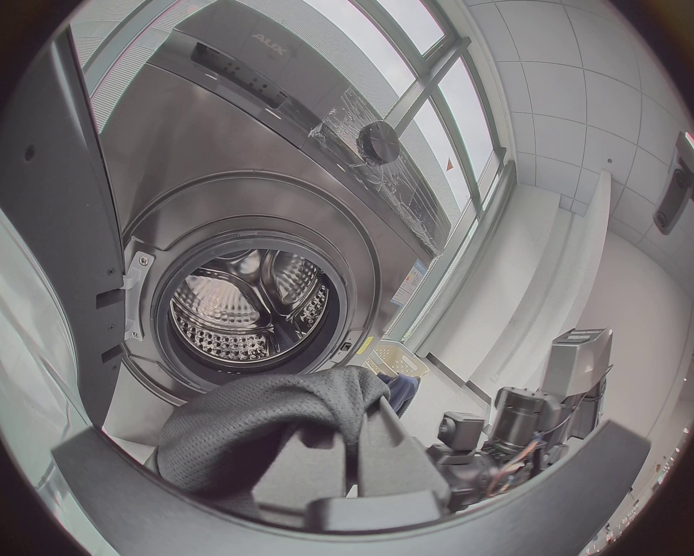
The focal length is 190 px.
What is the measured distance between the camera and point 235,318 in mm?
533

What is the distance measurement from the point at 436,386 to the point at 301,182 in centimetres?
206.0

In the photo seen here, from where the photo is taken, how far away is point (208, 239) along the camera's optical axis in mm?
185

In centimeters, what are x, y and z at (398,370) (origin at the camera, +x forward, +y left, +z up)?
(100.6, -30.0, -54.8)

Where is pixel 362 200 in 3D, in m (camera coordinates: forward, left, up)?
(0.260, -0.023, 0.111)

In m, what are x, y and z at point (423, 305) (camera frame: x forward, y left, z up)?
(1.996, -0.857, -0.321)

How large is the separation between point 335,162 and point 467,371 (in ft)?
8.23

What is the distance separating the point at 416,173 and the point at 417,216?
78 millimetres

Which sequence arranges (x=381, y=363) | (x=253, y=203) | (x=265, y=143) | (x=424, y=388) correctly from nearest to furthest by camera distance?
(x=265, y=143) → (x=253, y=203) → (x=381, y=363) → (x=424, y=388)

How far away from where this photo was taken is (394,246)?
1.108ft

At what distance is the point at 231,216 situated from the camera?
0.628 feet

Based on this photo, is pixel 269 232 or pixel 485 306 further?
pixel 485 306

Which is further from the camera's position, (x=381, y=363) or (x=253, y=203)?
(x=381, y=363)

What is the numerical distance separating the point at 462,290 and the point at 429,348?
2.657ft

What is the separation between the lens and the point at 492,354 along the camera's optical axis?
1793 mm

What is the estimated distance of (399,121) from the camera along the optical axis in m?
0.89

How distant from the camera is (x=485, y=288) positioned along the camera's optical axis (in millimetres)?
1921

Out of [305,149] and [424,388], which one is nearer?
[305,149]

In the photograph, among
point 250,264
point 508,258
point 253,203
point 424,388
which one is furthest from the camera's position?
point 508,258

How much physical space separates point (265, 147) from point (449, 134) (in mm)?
1713

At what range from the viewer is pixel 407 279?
1.337 ft

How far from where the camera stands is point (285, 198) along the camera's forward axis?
214 mm

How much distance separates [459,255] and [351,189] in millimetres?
2171
